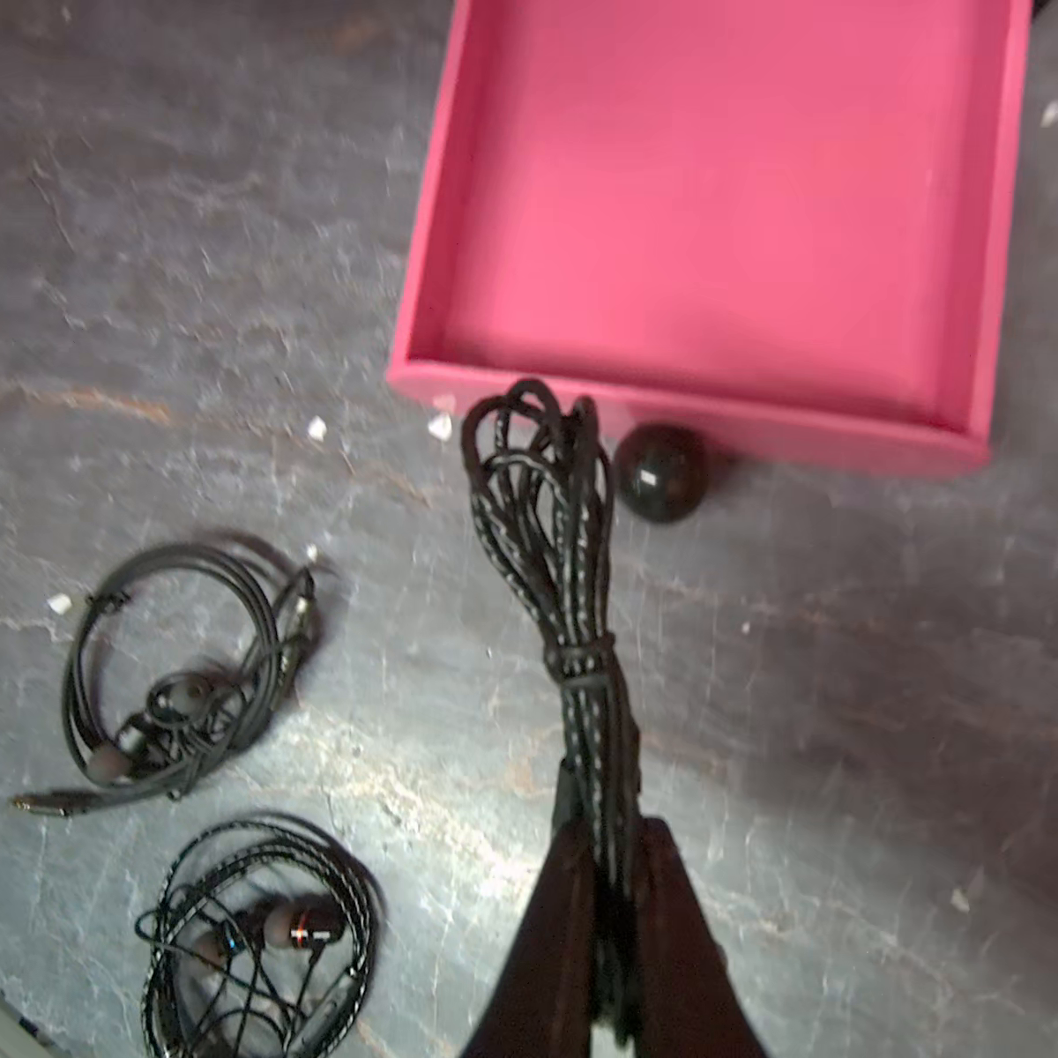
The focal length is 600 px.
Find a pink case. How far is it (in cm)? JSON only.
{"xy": [718, 185], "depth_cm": 20.8}
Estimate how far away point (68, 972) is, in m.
0.204
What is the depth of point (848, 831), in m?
0.183
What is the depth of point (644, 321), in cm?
20.6
